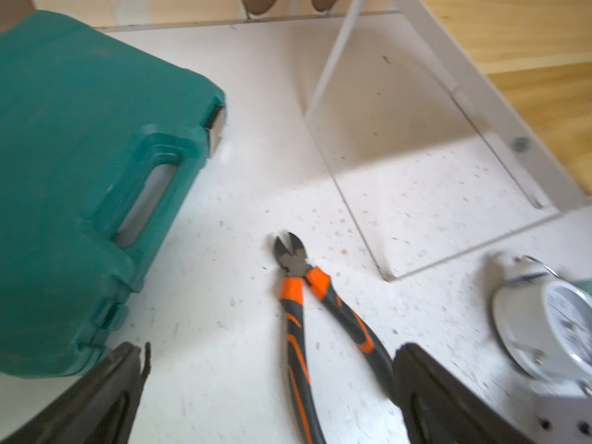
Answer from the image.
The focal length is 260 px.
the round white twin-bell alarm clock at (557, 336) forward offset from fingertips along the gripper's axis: 91 millimetres
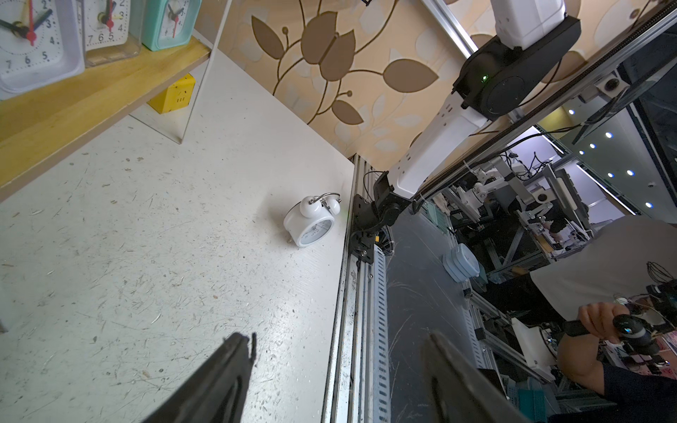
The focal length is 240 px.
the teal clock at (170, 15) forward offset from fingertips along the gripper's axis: 223 millimetres
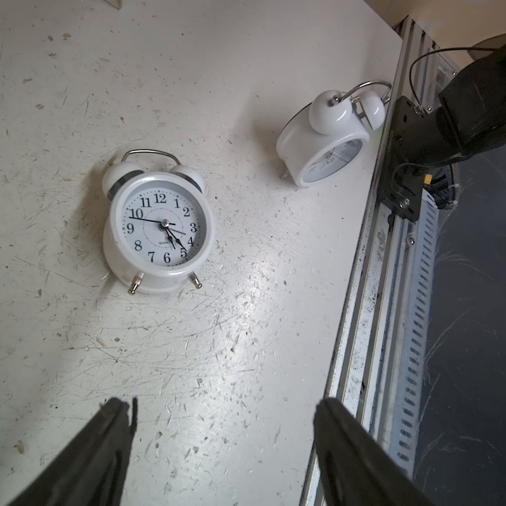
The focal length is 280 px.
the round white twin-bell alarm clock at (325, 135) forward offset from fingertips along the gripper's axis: 210 millimetres
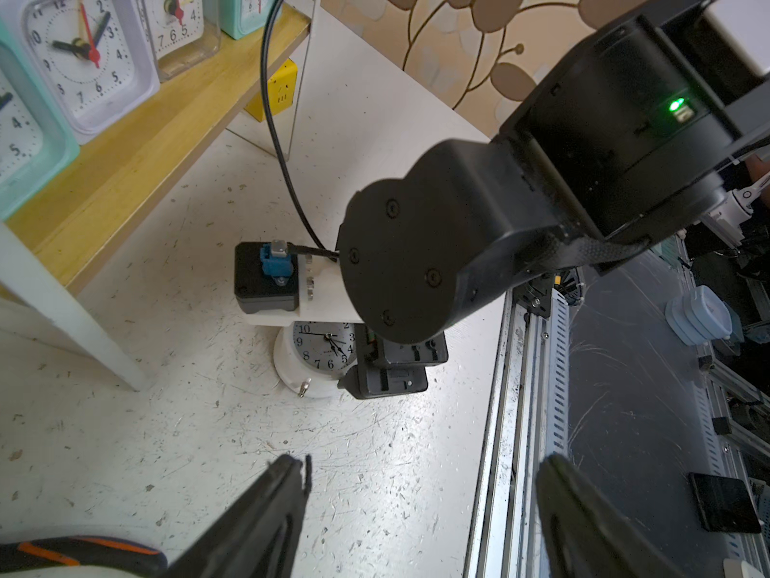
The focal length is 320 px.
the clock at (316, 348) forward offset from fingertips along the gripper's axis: 177 millimetres
